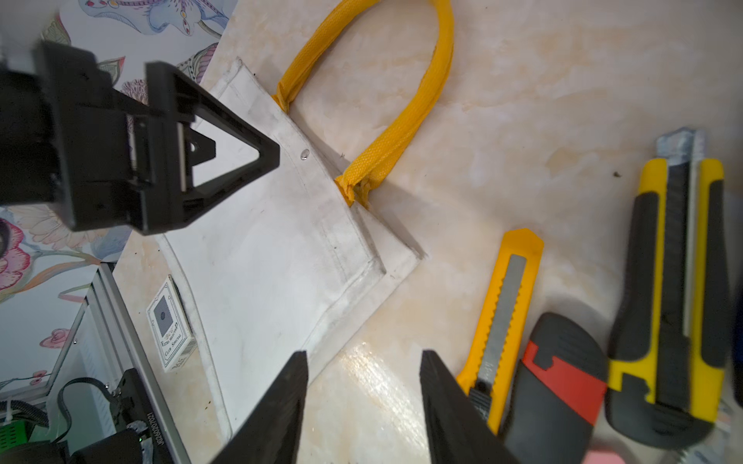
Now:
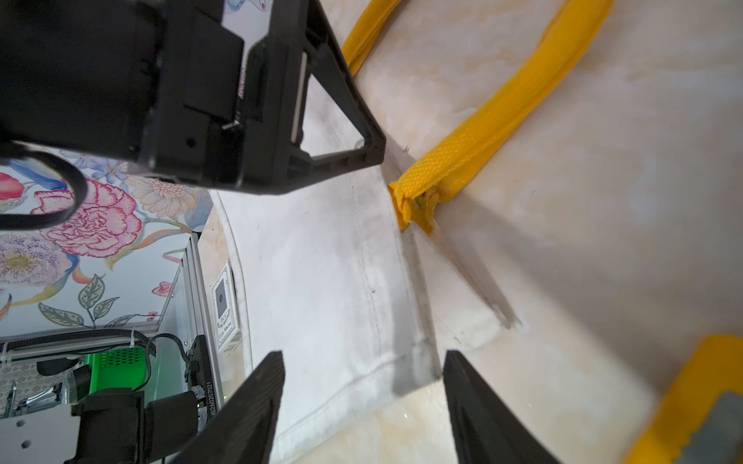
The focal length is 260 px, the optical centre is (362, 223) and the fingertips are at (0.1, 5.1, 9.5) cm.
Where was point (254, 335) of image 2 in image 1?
[212, 337]
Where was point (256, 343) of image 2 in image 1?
[216, 344]
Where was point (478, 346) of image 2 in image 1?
[405, 277]
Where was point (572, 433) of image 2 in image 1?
[459, 308]
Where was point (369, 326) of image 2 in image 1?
[336, 270]
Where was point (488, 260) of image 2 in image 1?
[405, 221]
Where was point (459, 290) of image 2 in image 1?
[390, 241]
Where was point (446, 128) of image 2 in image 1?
[369, 139]
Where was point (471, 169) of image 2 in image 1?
[388, 164]
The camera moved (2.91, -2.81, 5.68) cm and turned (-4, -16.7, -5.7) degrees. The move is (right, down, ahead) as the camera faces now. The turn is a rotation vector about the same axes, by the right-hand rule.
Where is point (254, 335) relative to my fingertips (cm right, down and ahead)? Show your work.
In image 1: (212, 337)
Lens distortion: small
Without the rotation = (212, 337) rotated by (4, 16.7, 5.7) degrees = (295, 295)
Disparity in x = 295 - 254 = 41 px
Pixels from centre = 295 - 362 = -67 px
Depth = (focal length · move right - pixels from centre · move ahead) / disparity = (260 · 2.91 - (-67) · 5.68) / 41 = (756.6 - (-380.56)) / 41 = 1137.16 / 41 = 27.7 cm
Right of the camera ≈ -11.6 cm
Down from the camera ≈ 11.3 cm
Offset = (right, down, depth) - fingertips = (-11.6, 11.3, 27.7) - (0.1, 5.1, 9.5) = (-11.7, 6.2, 18.2) cm
Between the fingers? no
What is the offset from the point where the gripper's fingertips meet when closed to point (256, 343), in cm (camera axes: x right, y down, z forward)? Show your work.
In image 1: (216, 344)
Lens distortion: small
Without the rotation = (216, 344) rotated by (4, 16.7, 5.7) degrees = (298, 301)
Disparity in x = 298 - 256 = 42 px
Pixels from centre = 298 - 362 = -64 px
Depth = (focal length · move right - pixels from centre · move ahead) / disparity = (260 · 2.91 - (-64) · 5.68) / 42 = (756.6 - (-363.52)) / 42 = 1120.12 / 42 = 26.7 cm
Right of the camera ≈ -10.9 cm
Down from the camera ≈ 11.6 cm
Offset = (right, down, depth) - fingertips = (-10.9, 11.6, 26.7) - (0.1, 5.1, 9.5) = (-11.0, 6.5, 17.2) cm
Between the fingers? no
